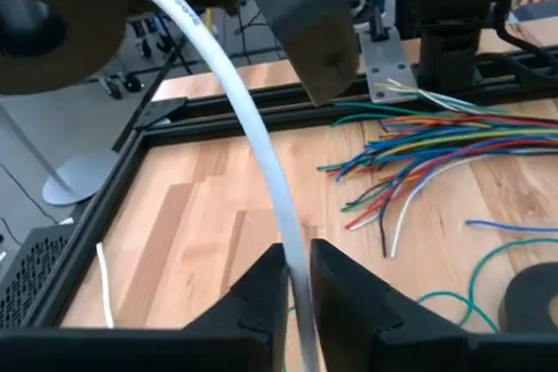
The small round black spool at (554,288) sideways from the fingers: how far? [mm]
right by 167
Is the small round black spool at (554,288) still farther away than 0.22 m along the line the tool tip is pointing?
no
